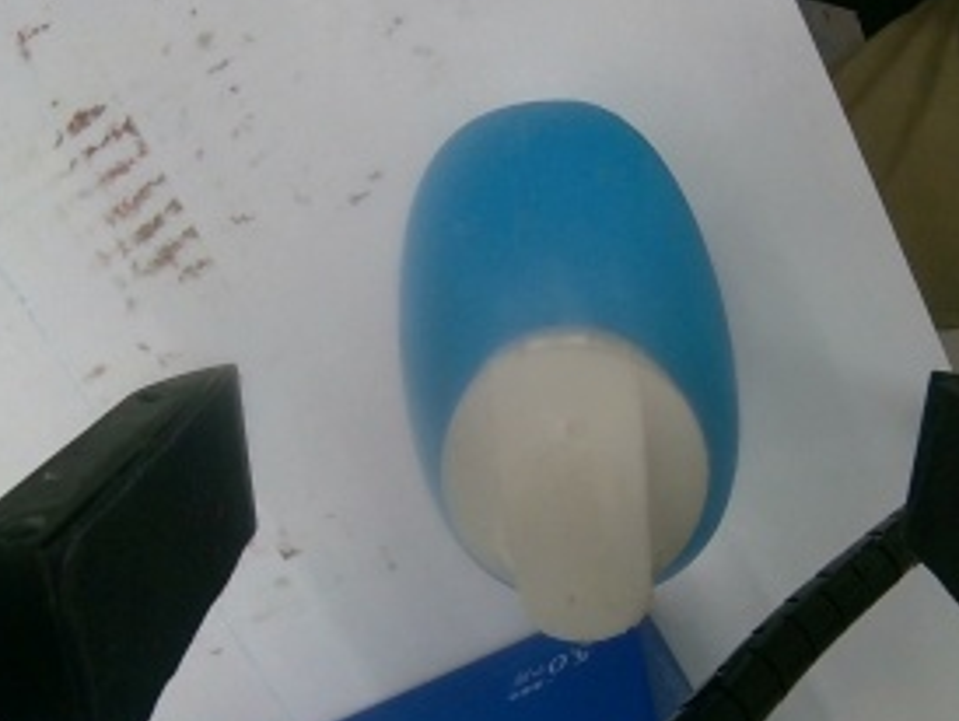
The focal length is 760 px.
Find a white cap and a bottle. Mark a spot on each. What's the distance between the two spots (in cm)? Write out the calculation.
White cap: at (575, 446), depth: about 8.8 cm
Bottle: at (568, 376), depth: about 9.4 cm
Difference in the image plane: about 0.8 cm
Depth difference = 9.4 - 8.8 = 0.6 cm
Total distance = sqrt(difference in the image plane^2 + depth difference^2) = sqrt(0.8^2 + 0.6^2) = 1.0 cm
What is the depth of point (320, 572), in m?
0.308
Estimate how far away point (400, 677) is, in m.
0.315
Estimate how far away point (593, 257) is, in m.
0.106
